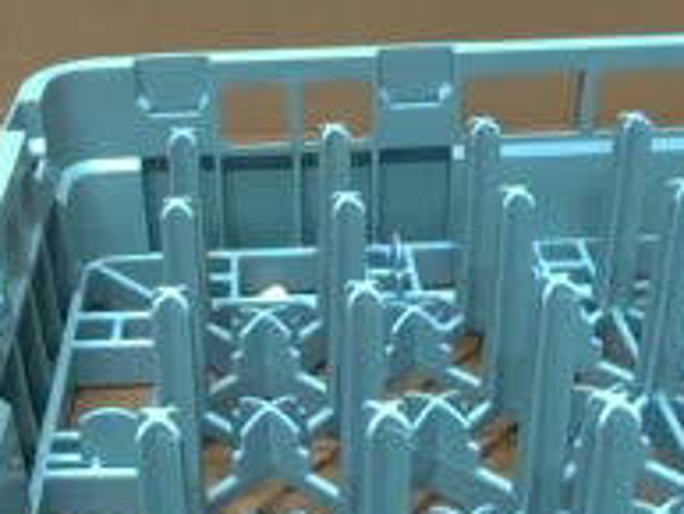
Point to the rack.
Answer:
(533, 359)

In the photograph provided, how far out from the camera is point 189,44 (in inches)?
23.63

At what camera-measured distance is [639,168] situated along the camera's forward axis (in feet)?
1.46

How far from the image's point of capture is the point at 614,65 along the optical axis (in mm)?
451

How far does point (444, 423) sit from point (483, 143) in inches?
4.42

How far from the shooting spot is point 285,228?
1.529ft

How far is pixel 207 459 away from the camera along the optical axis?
1.292 feet

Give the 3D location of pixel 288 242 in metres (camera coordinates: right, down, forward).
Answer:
(-0.023, -0.006, 0.468)

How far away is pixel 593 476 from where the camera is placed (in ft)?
0.93

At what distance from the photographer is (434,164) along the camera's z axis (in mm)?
465

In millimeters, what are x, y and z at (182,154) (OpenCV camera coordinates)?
(-61, -39, 427)

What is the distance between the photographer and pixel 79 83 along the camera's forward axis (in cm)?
42.9

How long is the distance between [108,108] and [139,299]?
76 millimetres
